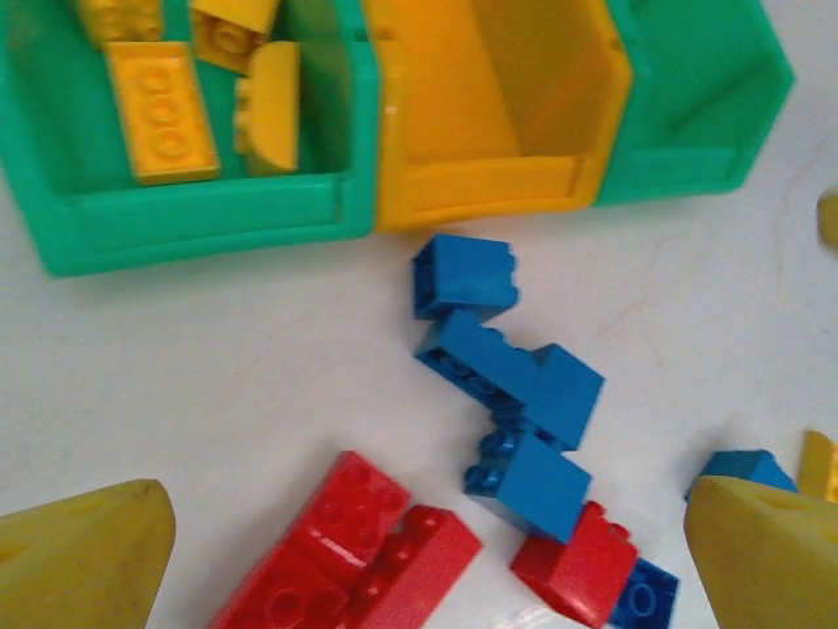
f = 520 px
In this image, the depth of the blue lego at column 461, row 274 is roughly 8.9 inches.
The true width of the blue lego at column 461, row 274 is 1.8 inches.
